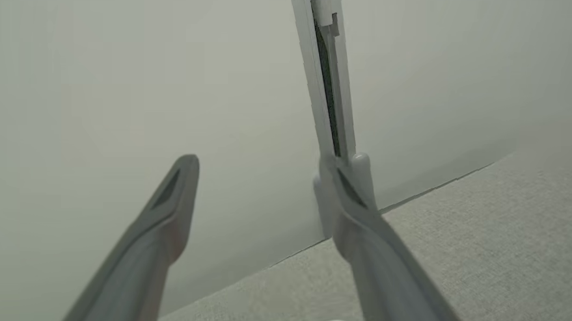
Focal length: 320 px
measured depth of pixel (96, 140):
409 mm
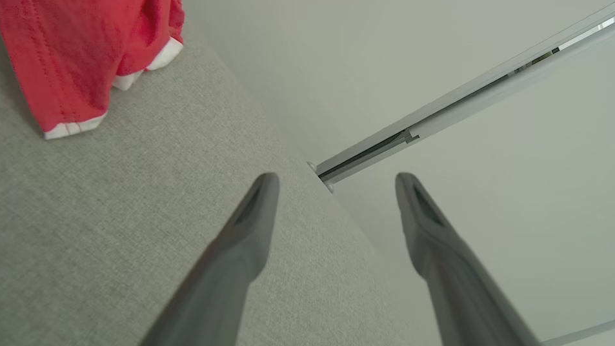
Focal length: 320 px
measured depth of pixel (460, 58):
622 mm
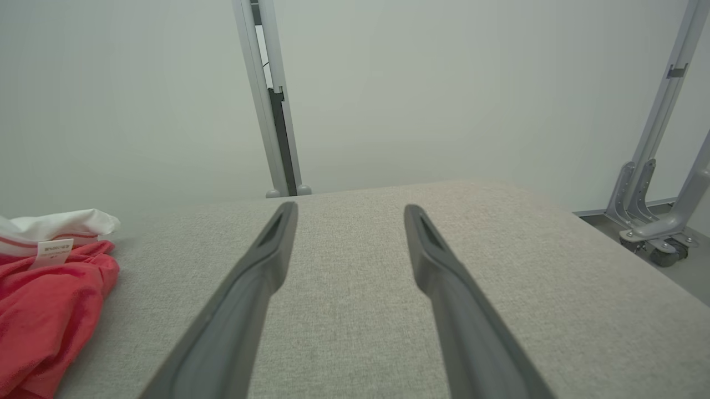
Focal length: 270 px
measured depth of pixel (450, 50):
609 mm
